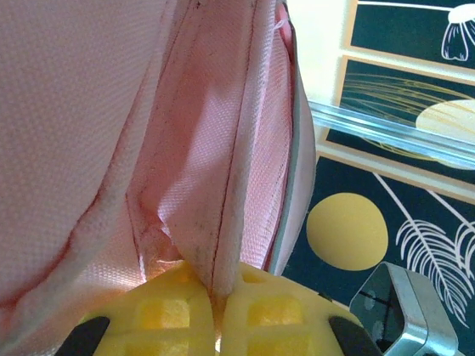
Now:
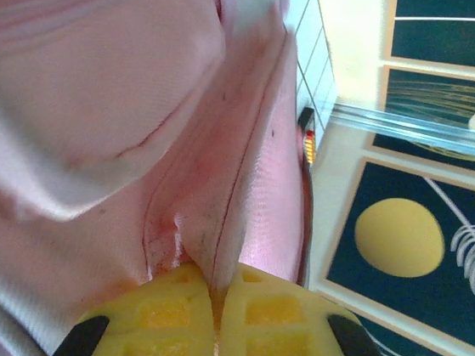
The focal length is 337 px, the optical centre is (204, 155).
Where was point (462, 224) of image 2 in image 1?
[406, 219]
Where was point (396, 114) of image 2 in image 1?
[349, 109]
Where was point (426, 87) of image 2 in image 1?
[380, 82]
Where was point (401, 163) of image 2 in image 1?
[352, 158]
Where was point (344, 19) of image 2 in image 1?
[308, 2]
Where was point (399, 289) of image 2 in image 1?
[346, 282]
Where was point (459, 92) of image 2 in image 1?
[410, 87]
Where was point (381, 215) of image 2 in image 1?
[332, 208]
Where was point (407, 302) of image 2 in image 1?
[353, 294]
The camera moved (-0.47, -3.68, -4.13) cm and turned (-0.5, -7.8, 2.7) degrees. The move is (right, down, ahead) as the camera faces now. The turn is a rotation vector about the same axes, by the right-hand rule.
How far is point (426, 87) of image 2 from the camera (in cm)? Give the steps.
Match in image 1: (380, 82)
Lens distortion: small
Corrected for the turn = (380, 82) rotated by (0.5, 7.8, -2.7) degrees = (440, 62)
Parallax in y = 62 - 87 = -25 px
Pixels from centre = 62 - 155 = -93 px
Depth = (focal length * move down - pixels from centre * move ahead) / parallax = (337 * (-3.68) - (-93) * (-4.13)) / (-25) = (-1240.16 - 384.09) / (-25) = -1624.25 / (-25) = 65.0 cm
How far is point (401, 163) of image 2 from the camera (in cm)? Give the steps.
Match in image 1: (352, 158)
Lens distortion: small
Corrected for the turn = (352, 158) rotated by (0.5, 7.8, -2.7) degrees = (410, 147)
Parallax in y = 147 - 163 = -16 px
Pixels from centre = 147 - 155 = -8 px
Depth = (focal length * move down - pixels from centre * move ahead) / parallax = (337 * (-3.68) - (-8) * (-4.13)) / (-16) = (-1240.16 - 33.04) / (-16) = -1273.2 / (-16) = 79.6 cm
